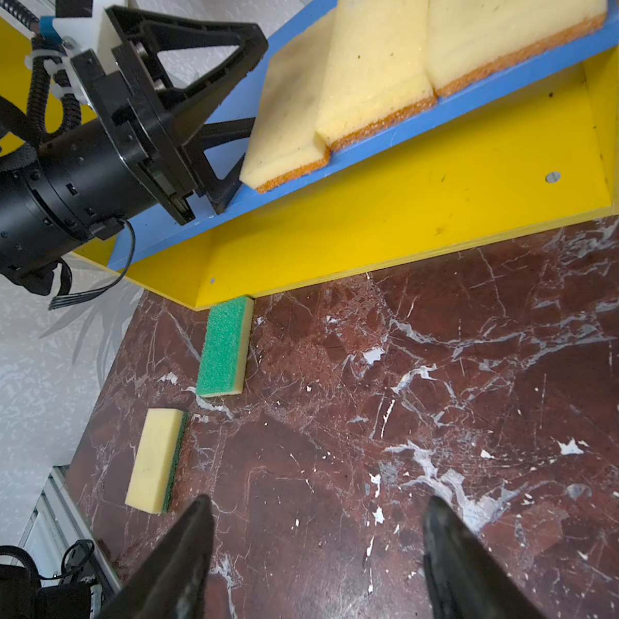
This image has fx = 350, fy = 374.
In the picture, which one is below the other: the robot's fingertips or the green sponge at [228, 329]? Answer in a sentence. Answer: The robot's fingertips appear below the green sponge at [228, 329] in the picture.
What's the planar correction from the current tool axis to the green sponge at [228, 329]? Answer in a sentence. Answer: To line the gripper up with the green sponge at [228, 329] in its own frame, it should move 10.5 centimeters to the left and 13.2 centimeters down.
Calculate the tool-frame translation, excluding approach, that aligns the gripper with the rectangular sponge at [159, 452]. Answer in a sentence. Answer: The in-plane displacement from the gripper axis to the rectangular sponge at [159, 452] amounts to 19.4 centimeters to the left and 26.4 centimeters down.
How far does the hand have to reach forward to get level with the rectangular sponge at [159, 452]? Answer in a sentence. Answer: In the gripper's forward direction, the gap from the tips to the rectangular sponge at [159, 452] measures 26.4 centimeters.
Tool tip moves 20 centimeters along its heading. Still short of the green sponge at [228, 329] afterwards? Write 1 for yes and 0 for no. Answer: 1
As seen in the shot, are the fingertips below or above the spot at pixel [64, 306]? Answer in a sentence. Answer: The fingertips appear below the spot at pixel [64, 306] in the shot.
